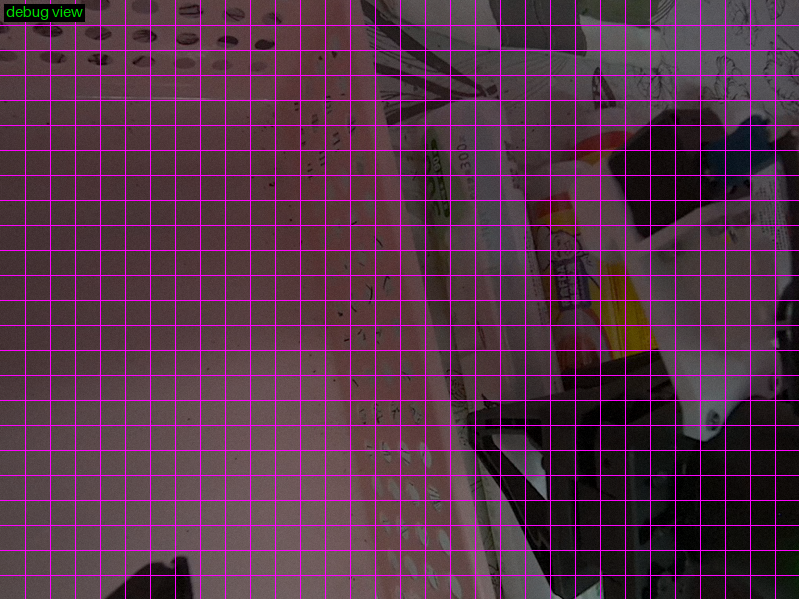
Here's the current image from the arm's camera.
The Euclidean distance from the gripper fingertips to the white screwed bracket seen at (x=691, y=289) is 0.116 m.
